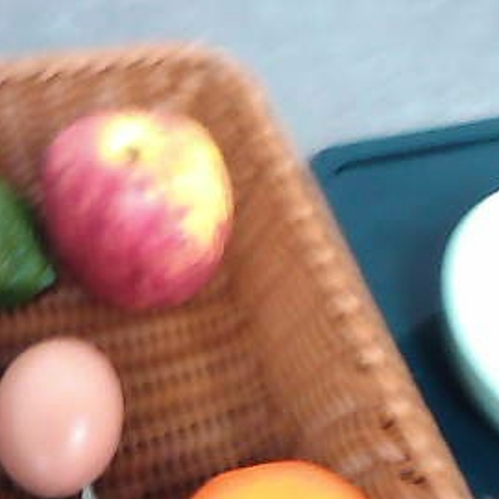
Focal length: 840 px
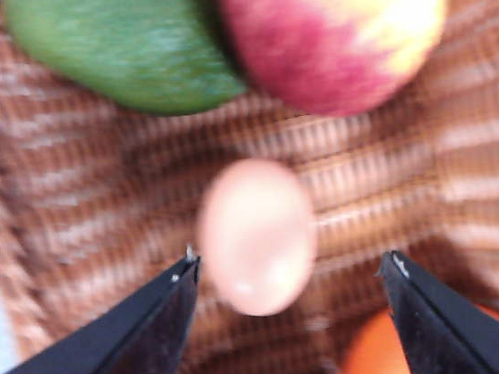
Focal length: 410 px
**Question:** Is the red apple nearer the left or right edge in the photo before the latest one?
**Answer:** Left

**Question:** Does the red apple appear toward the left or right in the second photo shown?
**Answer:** Right

